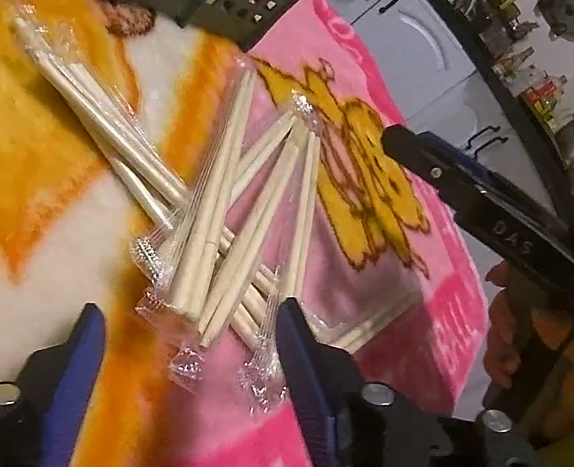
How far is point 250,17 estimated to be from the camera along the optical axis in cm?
26.3

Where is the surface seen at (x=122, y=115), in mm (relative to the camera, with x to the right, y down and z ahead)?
(-69, -51, 167)

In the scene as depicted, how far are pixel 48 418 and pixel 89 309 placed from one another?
43mm

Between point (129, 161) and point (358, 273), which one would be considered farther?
point (358, 273)

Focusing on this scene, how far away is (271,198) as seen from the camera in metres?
0.209

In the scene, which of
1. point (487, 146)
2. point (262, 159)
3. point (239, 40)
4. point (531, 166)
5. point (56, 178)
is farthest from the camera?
point (487, 146)

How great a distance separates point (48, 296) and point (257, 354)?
87 mm

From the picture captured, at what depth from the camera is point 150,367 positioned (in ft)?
0.430

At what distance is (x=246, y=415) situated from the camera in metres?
0.153

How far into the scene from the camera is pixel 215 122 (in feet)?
0.713

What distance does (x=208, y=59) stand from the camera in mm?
243

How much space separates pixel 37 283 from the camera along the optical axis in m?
0.112

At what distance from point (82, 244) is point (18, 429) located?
8.0cm

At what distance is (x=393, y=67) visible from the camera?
143.6cm

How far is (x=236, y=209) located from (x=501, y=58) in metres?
1.972

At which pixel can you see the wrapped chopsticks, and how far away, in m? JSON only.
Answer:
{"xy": [219, 216], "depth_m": 0.157}

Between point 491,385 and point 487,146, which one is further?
point 487,146

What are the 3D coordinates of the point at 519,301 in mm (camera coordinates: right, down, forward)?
(139, 40, 218)
